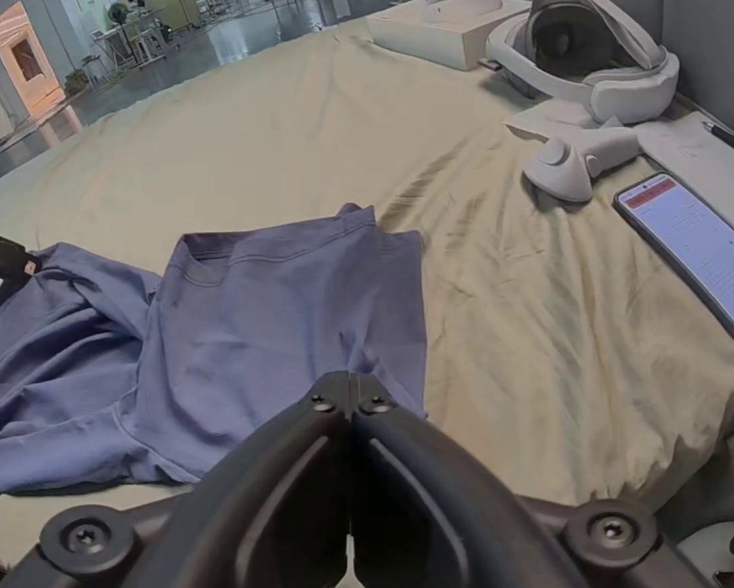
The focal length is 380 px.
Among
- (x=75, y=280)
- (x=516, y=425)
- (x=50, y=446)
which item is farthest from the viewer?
(x=75, y=280)

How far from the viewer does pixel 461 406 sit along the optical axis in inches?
8.46

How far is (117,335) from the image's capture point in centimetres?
29.4

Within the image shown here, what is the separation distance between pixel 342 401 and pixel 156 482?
200 millimetres

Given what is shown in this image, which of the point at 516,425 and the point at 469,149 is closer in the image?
the point at 516,425

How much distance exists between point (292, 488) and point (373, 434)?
0.023 meters

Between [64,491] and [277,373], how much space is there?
0.663 ft

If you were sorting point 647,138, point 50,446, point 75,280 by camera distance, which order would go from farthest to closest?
point 75,280 → point 647,138 → point 50,446

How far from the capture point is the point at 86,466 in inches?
8.14

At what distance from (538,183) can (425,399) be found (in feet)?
0.667

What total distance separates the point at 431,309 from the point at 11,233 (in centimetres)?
78.2

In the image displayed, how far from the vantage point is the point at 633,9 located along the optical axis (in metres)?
0.323

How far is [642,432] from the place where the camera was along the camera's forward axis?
175mm

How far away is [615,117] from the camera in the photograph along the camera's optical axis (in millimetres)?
314

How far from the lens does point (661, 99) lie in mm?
296

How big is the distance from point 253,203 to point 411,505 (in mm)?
366

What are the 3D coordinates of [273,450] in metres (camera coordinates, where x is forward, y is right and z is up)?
(0.076, -0.019, -0.034)

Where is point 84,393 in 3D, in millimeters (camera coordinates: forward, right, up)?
(263, -234, -97)

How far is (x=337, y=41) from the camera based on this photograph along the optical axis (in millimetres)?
749

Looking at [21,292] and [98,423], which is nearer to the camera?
[98,423]

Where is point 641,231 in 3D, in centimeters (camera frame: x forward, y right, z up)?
(25.3, 22.0, 3.8)

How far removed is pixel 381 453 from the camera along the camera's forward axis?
82 millimetres

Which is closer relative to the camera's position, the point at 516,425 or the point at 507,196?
the point at 516,425
